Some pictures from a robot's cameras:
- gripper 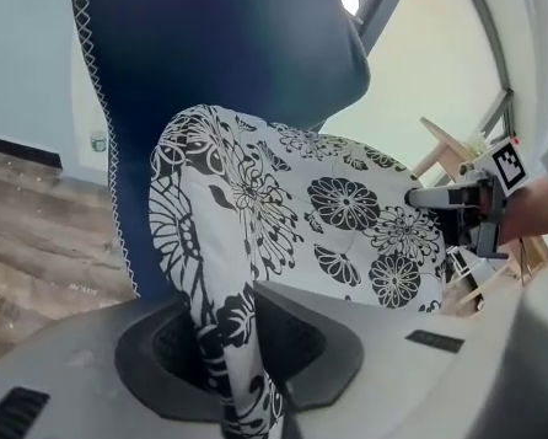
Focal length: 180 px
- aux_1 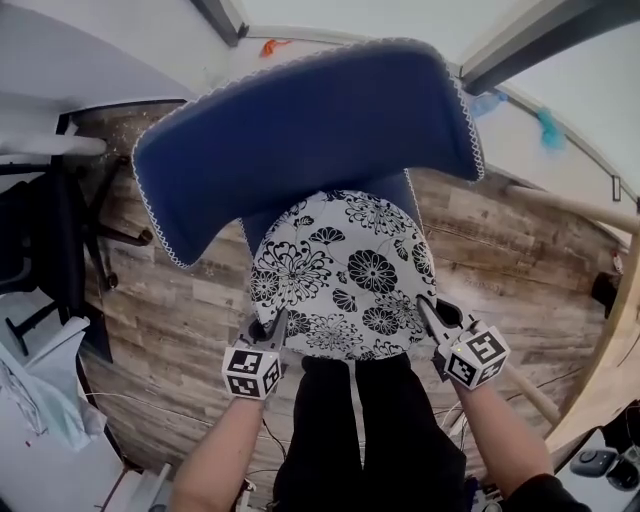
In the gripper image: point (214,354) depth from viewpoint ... 82 mm
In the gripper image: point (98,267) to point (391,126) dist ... 1539 mm
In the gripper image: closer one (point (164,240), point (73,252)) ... point (164,240)
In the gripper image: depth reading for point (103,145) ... 417 mm
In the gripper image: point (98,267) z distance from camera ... 387 mm
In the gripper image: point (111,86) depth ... 94 mm
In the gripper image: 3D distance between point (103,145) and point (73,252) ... 366 mm
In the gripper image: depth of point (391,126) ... 997 mm
